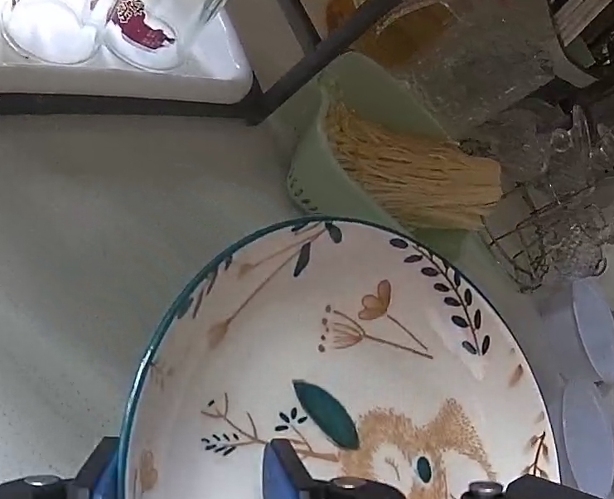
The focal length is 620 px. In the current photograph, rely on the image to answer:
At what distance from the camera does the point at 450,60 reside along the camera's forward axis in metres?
0.449

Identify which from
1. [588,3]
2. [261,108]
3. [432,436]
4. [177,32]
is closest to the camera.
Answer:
[432,436]

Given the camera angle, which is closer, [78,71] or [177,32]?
[78,71]

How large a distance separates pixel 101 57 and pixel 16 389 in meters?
0.194

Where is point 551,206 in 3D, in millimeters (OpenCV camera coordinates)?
(233, -44, 559)

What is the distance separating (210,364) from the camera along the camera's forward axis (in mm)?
177

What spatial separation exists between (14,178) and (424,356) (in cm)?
20.8

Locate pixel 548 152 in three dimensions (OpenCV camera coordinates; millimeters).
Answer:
(224, -91, 540)

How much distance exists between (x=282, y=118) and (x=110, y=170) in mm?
155

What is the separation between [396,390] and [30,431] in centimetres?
15.3

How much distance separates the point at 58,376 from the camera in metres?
0.254

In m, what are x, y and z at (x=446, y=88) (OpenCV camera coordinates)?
(0.108, -0.122, 0.454)

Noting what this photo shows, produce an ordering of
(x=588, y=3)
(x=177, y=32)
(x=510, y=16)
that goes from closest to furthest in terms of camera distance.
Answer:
(x=177, y=32) → (x=510, y=16) → (x=588, y=3)

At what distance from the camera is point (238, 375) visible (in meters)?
0.184

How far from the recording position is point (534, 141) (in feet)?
1.763

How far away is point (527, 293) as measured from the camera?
1.985ft

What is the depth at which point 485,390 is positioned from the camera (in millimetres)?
235

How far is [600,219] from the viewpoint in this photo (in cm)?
51.8

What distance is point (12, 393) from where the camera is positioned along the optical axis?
23.9 centimetres

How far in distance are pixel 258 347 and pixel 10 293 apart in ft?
0.440

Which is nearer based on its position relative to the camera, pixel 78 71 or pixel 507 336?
pixel 507 336

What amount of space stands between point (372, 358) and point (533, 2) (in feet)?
1.673

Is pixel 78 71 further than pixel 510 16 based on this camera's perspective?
No
